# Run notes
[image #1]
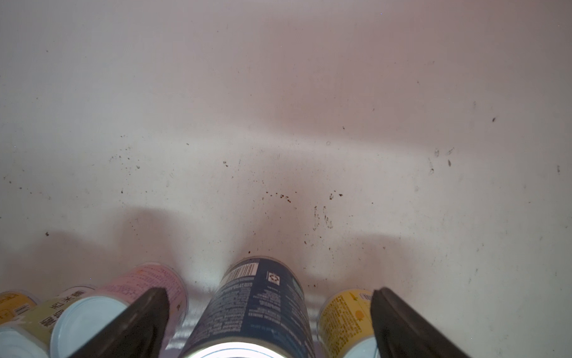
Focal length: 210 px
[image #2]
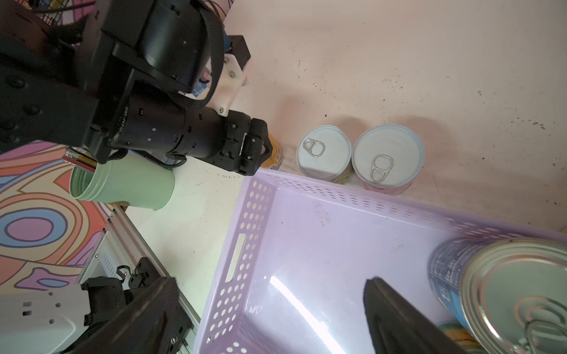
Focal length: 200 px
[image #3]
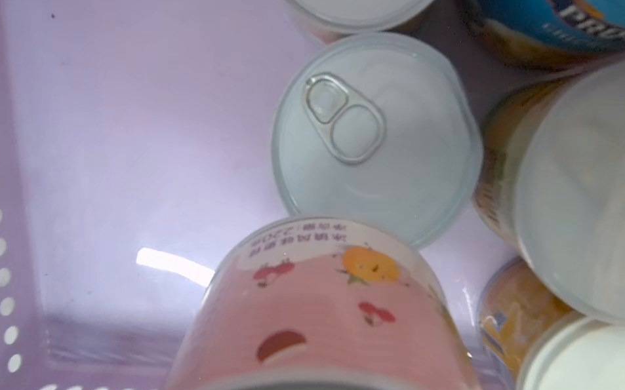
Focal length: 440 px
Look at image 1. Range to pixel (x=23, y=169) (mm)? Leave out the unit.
202
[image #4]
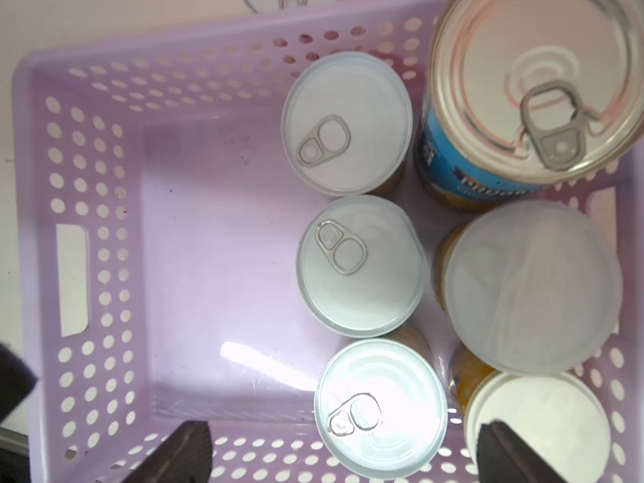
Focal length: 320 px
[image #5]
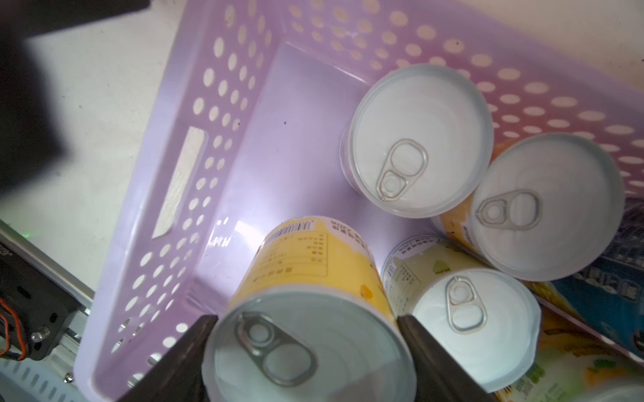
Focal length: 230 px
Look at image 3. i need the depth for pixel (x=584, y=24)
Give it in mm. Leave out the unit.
127
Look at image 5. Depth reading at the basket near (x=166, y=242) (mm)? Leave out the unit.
150
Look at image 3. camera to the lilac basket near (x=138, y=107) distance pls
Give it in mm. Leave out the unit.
233
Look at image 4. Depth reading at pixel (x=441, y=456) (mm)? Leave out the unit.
195
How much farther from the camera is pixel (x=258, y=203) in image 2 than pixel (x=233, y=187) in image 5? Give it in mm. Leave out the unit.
123
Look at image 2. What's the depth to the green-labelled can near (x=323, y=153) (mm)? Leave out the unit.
275
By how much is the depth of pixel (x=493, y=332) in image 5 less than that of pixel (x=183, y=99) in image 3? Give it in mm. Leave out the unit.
96
